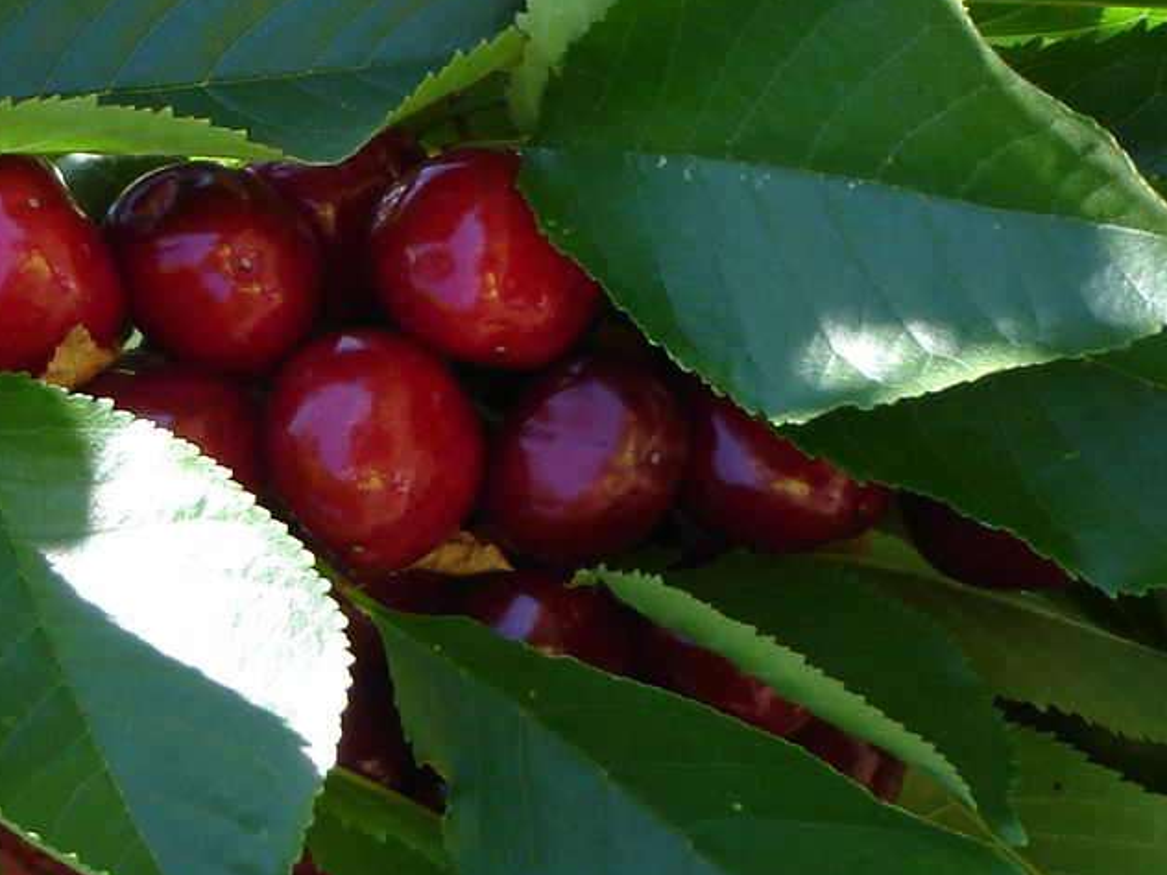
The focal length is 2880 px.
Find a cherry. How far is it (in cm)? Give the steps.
Pixel: (372, 447)
Endpoints: (325, 338), (420, 558)
Size in the image = √((420 − 325)² + (558 − 338)²) = 240 px
Actual size ≈ 2.5 cm
Depth = focal length × actual size / size in the image = 2880 × 2.5 / 240 = 30.0 cm
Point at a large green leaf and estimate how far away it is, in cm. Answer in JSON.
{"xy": [115, 0], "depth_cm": 30.3}
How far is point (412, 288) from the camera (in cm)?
30.0
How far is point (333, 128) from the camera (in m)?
0.295
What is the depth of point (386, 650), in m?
0.305
